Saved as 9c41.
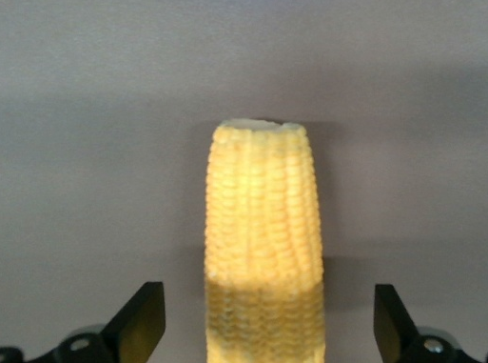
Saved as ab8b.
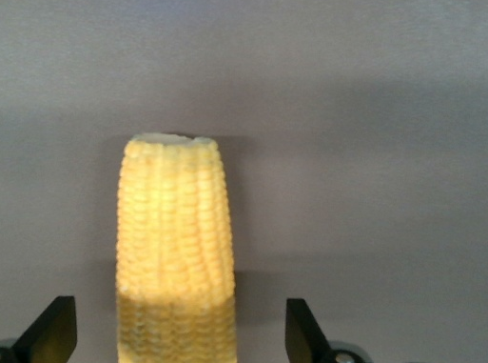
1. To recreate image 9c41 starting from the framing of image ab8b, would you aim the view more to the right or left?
left
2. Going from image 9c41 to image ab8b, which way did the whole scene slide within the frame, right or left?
left
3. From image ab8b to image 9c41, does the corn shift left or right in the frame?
right
